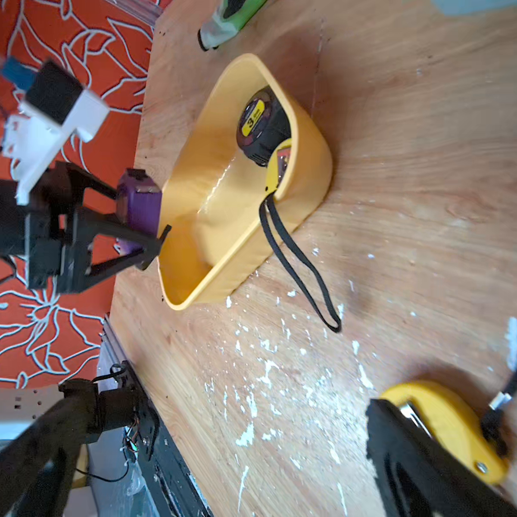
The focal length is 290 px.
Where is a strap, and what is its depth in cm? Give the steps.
Position in the image: (267, 203)
Endpoints: (262, 202), (335, 332)
Apparent size = √((335 − 262)² + (332 − 202)²) = 149 px
True size ≈ 11.6 cm
Distance = focal length × true size / apparent size = 290 × 11.6 / 149 = 22.6 cm
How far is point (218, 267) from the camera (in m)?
0.267
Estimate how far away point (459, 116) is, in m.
0.183
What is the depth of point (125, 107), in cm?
73.0
